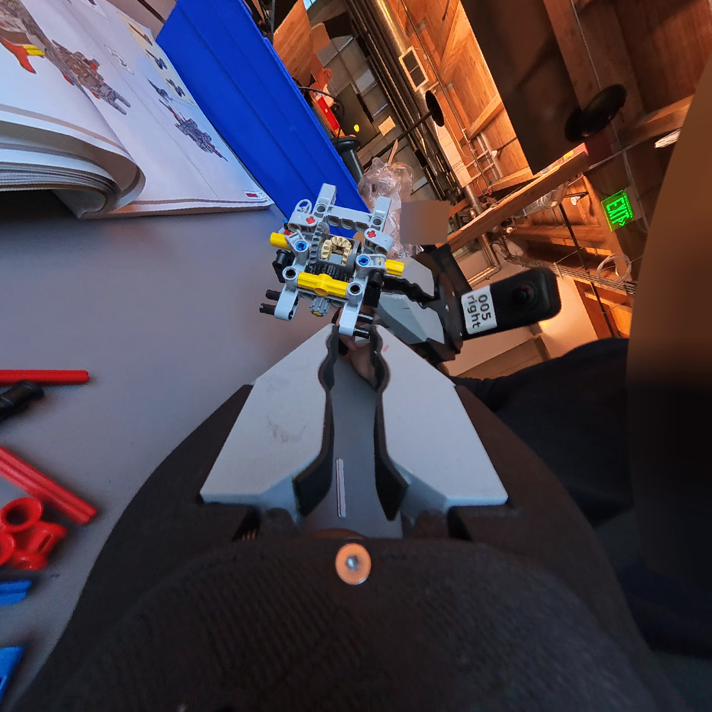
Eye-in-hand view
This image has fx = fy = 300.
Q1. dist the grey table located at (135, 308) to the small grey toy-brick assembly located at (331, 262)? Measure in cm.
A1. That's roughly 9.3 centimetres.

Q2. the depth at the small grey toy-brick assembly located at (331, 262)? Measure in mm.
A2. 147 millimetres, roughly.

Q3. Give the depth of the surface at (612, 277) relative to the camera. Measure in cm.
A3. Its depth is about 395.9 centimetres.

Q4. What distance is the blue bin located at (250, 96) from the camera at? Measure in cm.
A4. Depth: 33.6 centimetres.

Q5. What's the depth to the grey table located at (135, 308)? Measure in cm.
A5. That's 13.6 centimetres.

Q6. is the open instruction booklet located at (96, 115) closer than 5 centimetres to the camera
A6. No.

